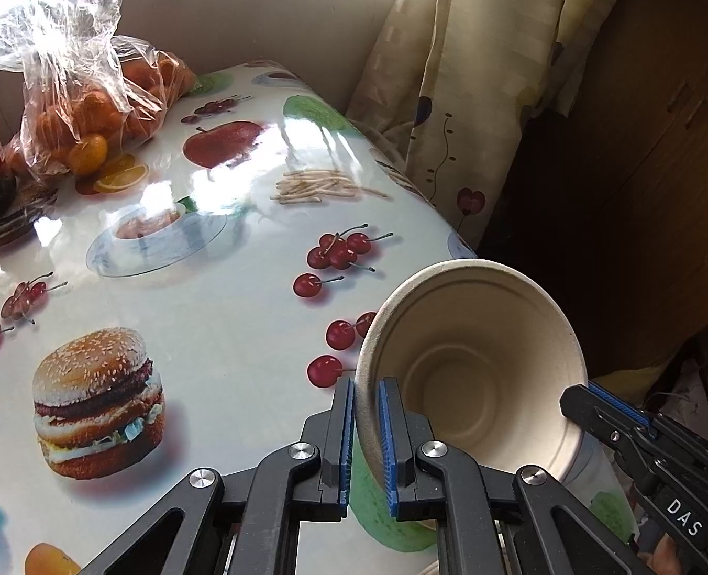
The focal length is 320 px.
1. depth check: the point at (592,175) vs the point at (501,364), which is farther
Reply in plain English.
Ranking the point at (592,175) and the point at (501,364) by depth, the farther comes out as the point at (592,175).
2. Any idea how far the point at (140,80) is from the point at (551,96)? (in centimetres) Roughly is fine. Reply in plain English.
The vector from the point at (140,80) to the point at (551,96) has a length of 82 centimetres.
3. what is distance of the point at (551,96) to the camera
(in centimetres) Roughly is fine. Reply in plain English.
Relative to the camera, the point at (551,96) sits at a depth of 58 centimetres.
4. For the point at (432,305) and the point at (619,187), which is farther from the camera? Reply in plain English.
In terms of distance to the camera, between the point at (432,305) and the point at (619,187) the larger belongs to the point at (619,187).
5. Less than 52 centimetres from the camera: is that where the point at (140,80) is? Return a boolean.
true
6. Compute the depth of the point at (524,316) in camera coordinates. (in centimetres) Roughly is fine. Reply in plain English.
The photo places the point at (524,316) at a depth of 16 centimetres.
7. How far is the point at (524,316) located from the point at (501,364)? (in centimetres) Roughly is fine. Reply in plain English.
Measured in 3D, the distance from the point at (524,316) to the point at (501,364) is 3 centimetres.
